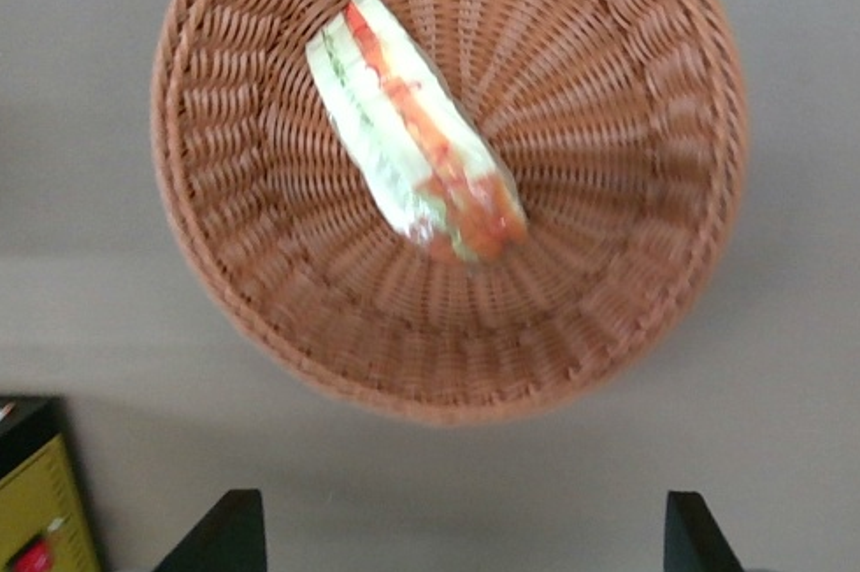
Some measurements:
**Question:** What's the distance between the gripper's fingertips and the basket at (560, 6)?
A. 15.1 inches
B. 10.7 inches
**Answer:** B

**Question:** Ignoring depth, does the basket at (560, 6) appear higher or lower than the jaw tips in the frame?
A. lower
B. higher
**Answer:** B

